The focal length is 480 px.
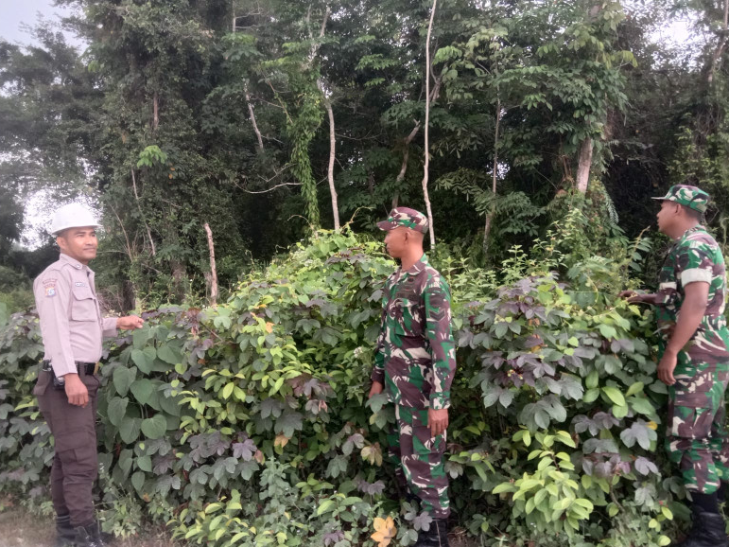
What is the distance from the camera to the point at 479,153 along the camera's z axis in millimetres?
13329

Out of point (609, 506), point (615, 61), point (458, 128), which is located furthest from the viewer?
point (458, 128)

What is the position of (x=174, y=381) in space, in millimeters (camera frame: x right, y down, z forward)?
(-1039, 592, 2603)

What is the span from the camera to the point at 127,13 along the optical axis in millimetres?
11579

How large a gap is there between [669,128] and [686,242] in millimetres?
11821

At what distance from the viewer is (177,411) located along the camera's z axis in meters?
2.69

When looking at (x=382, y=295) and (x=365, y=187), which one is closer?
(x=382, y=295)

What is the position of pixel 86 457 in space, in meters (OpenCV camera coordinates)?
(-1.48, 0.98, 2.53)

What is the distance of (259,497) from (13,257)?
1006 inches

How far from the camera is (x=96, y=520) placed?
265 cm

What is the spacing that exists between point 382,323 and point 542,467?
1053 millimetres

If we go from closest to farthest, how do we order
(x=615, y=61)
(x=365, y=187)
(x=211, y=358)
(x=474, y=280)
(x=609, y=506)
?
(x=609, y=506), (x=211, y=358), (x=474, y=280), (x=615, y=61), (x=365, y=187)

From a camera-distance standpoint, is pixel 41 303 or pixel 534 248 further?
pixel 534 248

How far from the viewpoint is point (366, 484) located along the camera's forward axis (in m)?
2.62

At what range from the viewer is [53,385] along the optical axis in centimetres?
250

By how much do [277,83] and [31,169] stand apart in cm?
1310

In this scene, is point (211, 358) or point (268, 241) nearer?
point (211, 358)

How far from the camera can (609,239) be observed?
998 cm

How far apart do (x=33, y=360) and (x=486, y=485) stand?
9.78ft

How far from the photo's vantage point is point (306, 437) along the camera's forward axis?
9.33ft

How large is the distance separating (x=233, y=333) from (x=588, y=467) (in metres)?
1.88

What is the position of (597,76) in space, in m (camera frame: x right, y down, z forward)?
(4.79, -4.06, 9.86)

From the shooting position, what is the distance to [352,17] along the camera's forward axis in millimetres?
13654
